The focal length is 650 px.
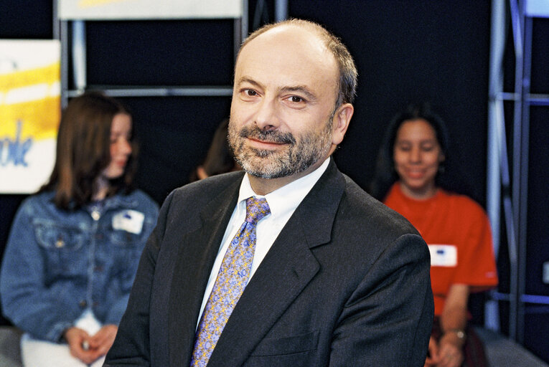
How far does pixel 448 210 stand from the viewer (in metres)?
3.37

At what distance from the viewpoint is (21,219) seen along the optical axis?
301 cm

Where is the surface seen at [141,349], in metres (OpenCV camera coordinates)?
(-0.32, 0.40, 1.56)

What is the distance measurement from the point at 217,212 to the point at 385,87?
8.12 feet

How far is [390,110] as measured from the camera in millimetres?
3861

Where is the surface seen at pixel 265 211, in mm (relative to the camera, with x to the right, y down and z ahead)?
(-22, 64, 1524)

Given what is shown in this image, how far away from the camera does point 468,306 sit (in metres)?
3.86

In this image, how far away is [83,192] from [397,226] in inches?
80.4

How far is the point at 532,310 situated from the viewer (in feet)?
12.9

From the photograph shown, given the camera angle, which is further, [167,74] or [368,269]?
[167,74]

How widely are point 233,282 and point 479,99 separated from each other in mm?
2788

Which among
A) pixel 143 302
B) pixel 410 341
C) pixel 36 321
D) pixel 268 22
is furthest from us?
pixel 268 22

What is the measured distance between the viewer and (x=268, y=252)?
1.43 meters

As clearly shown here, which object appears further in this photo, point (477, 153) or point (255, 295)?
point (477, 153)

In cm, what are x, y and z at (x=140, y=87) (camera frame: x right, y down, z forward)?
(-80, -57, 392)

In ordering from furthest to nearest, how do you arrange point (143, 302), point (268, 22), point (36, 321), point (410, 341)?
point (268, 22)
point (36, 321)
point (143, 302)
point (410, 341)

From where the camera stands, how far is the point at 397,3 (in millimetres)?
3857

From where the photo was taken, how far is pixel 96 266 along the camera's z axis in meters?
3.00

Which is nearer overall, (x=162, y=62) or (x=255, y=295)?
(x=255, y=295)

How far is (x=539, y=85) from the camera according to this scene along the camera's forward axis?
384 cm

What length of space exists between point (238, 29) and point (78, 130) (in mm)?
1195

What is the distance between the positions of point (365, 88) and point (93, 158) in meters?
1.66

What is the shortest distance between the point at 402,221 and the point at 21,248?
2113mm
